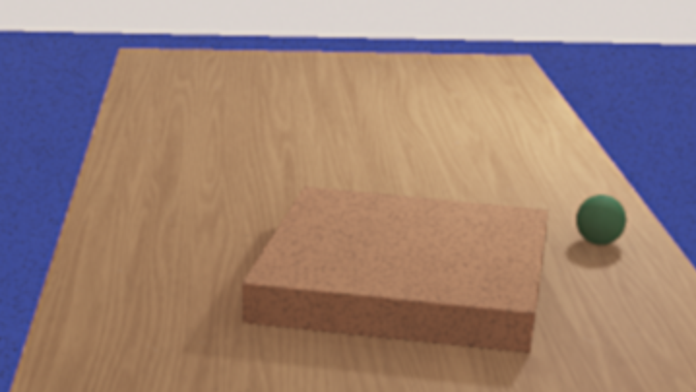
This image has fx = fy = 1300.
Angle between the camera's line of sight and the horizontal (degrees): 21
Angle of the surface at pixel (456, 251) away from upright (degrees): 90
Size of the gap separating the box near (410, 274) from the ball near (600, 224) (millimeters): 25
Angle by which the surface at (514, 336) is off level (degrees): 90
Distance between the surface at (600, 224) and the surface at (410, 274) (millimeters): 202
